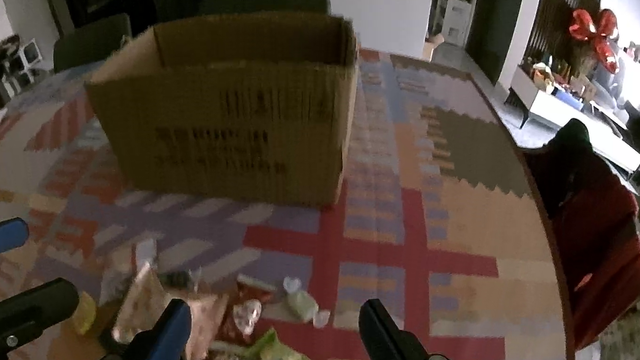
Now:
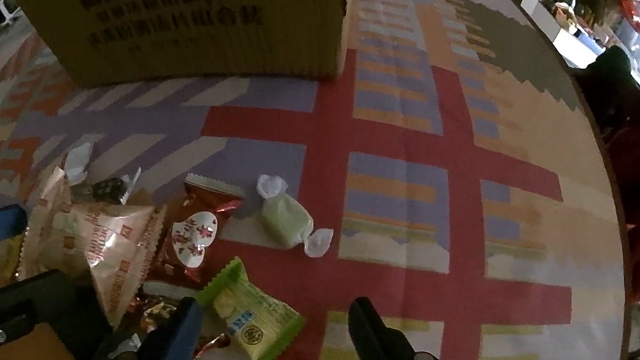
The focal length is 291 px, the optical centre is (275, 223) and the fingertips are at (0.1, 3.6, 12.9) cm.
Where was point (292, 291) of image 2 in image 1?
[306, 347]
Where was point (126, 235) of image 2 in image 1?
[202, 313]
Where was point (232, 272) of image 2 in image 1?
[270, 336]
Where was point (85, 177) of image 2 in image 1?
[157, 268]
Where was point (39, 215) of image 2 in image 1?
[133, 294]
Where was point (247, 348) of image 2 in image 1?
out of view
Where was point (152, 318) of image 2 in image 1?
out of view
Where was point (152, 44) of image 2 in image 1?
[205, 173]
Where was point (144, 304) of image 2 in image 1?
[213, 357]
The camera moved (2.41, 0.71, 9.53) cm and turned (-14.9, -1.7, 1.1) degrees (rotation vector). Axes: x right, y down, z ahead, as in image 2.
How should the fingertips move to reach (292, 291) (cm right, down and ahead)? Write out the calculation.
Match in image 1: (306, 347)
Lens distortion: too large to triangulate
Depth ≈ 13.7 cm
Right of the camera = (x - centre x) · depth / focal length = (292 - 275) · 13.7 / 291 = 0.8 cm
Down from the camera = (y - centre y) · depth / focal length = (291 - 223) · 13.7 / 291 = 3.2 cm
Offset = (right, down, depth) - fingertips = (0.8, 3.2, 13.7) - (0.1, 3.6, 12.9) = (0.7, -0.4, 0.8) cm
Between the fingers? maybe
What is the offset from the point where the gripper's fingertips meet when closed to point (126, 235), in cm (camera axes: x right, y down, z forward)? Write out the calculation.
Match in image 1: (202, 313)
Lens distortion: too large to triangulate
Depth ≈ 12.6 cm
Right of the camera ≈ -7.1 cm
Down from the camera ≈ 0.6 cm
Offset = (right, down, depth) - fingertips = (-7.1, 0.6, 12.6) - (0.1, 3.6, 12.9) = (-7.2, -3.0, -0.3) cm
Between the fingers? no
